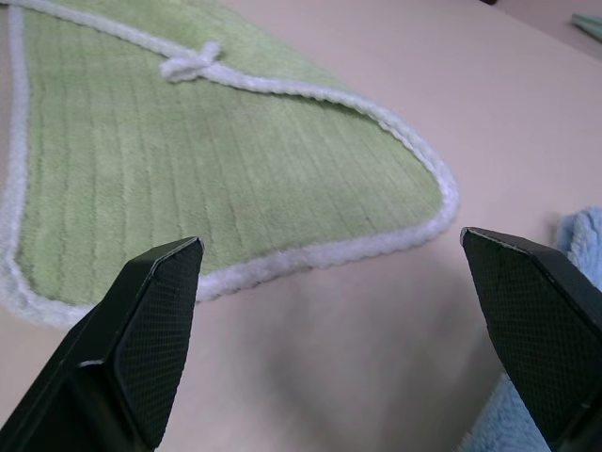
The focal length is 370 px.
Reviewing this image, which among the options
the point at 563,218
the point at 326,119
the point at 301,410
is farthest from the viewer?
the point at 326,119

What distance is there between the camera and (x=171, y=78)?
0.797 ft

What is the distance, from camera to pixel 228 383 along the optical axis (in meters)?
0.135

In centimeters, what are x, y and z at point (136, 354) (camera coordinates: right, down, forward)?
(-2.7, 2.2, 6.2)

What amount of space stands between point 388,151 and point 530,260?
15.9cm

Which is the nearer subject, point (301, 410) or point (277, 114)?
point (301, 410)

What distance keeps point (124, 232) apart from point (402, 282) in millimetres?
128

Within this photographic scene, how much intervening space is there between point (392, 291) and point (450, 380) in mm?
42

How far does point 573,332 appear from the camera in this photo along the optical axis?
6.1cm

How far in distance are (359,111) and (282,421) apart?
0.182 meters

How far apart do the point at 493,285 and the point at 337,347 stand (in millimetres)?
78

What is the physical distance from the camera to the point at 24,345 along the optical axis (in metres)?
0.136

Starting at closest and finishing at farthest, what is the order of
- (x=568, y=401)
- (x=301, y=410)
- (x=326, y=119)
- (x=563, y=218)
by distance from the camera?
(x=568, y=401)
(x=301, y=410)
(x=563, y=218)
(x=326, y=119)

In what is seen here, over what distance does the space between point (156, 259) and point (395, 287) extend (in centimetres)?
11.8

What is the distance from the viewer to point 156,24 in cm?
28.1

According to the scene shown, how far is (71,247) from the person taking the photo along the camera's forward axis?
0.162 m

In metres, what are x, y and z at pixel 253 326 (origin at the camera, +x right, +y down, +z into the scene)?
(-0.017, 0.041, 0.150)

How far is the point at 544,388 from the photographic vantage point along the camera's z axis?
2.68 inches

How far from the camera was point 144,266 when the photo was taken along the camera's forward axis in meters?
0.073

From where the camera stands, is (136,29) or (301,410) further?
(136,29)

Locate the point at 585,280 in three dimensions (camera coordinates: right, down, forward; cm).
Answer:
(5.3, 1.0, 6.7)

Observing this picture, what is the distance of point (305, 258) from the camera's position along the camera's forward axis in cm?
17.3

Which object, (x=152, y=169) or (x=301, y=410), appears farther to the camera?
(x=152, y=169)
